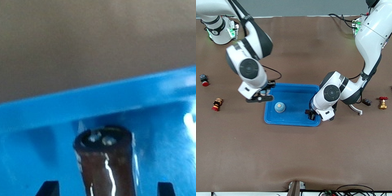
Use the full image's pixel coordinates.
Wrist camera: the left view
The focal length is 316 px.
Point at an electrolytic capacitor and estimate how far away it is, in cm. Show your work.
Position in the image: (108, 189)
Opposite edges: (85, 192), (136, 187)
Size in pixels = sqrt((136 - 85)^2 + (192 - 187)^2) = 51 px
Physical size: about 2.5 cm
Distance from the camera = focal length * physical size / size in pixels = 316 * 2.5 / 51 = 15.5 cm
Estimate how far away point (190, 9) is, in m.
0.153
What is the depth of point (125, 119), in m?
0.170
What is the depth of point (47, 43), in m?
0.160
